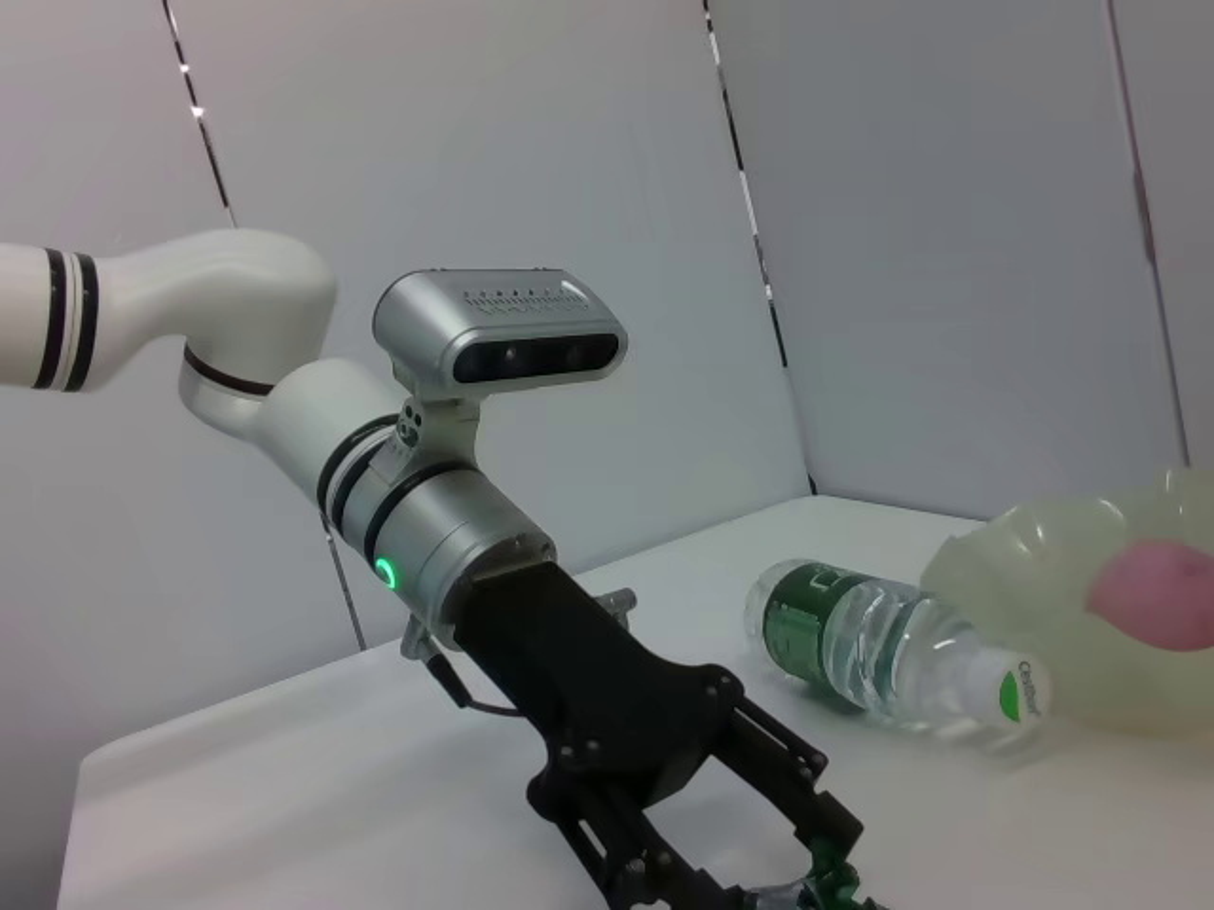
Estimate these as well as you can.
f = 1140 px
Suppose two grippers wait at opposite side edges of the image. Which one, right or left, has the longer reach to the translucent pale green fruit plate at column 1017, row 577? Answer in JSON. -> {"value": "left"}
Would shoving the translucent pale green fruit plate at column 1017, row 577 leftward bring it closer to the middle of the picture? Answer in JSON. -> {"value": "yes"}
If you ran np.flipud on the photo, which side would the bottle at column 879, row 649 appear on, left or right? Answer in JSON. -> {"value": "right"}
